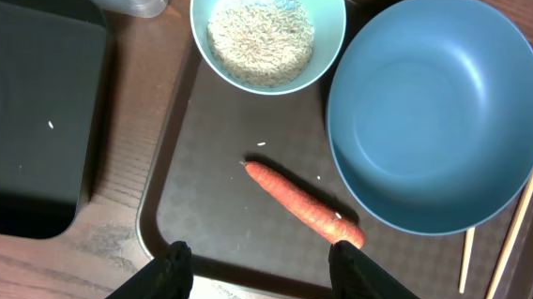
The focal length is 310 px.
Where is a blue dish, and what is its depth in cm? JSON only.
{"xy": [434, 112], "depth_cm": 29.9}
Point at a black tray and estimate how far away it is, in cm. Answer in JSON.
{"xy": [12, 121], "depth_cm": 25.7}
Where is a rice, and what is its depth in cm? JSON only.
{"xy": [261, 41], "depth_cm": 25.9}
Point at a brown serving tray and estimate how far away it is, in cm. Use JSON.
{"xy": [202, 226], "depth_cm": 28.1}
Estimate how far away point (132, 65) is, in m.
0.266
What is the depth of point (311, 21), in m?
0.266
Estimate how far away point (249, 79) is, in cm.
25.3
